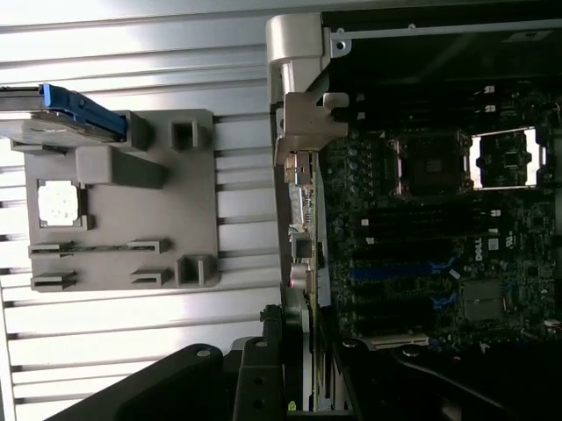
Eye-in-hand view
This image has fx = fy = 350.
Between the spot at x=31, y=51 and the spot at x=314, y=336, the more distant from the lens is the spot at x=31, y=51.
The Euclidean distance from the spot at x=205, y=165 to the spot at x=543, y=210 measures 39.6 cm.
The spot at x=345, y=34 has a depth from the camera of 23.6 cm.
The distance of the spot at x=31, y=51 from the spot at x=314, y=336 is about 46.6 cm.
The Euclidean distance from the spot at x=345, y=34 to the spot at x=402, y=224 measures 22.5 cm.
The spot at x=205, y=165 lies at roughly 40.1 cm from the camera.
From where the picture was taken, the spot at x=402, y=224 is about 39.1 cm away.
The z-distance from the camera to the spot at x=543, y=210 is 39.8 cm.
